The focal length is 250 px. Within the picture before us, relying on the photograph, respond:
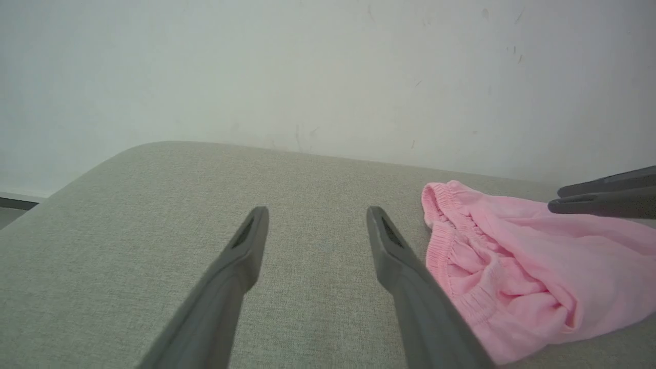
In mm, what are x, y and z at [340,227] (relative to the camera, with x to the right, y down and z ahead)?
(15, 51, 268)

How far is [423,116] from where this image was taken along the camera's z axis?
1.779 ft

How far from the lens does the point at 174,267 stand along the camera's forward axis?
0.704 feet

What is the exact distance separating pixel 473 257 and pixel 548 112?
50.3 cm

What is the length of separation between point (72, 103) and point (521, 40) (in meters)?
0.978

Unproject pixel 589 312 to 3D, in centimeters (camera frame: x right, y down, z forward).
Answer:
(18.6, 9.4, 16.7)

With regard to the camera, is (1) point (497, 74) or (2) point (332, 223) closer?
(2) point (332, 223)

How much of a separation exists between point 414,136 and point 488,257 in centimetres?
39.9

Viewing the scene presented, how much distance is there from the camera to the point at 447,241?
0.750 ft

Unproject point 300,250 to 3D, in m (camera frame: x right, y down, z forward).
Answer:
(-0.024, 0.068, 0.237)

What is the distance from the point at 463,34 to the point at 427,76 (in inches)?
3.65

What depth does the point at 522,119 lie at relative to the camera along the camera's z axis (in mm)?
529

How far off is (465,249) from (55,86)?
0.868m

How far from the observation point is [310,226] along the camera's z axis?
26.6 cm

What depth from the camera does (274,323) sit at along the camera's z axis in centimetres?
18.4

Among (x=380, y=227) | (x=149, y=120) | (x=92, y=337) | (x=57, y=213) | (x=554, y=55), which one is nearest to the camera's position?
(x=380, y=227)

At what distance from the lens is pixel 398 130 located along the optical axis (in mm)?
564

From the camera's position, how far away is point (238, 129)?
1.934ft

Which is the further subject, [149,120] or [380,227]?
[149,120]

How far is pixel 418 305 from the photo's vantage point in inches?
2.44

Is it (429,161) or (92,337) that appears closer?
(92,337)

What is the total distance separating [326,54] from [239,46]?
0.561 ft

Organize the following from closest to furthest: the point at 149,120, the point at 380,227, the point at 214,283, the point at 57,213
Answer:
the point at 214,283 → the point at 380,227 → the point at 57,213 → the point at 149,120
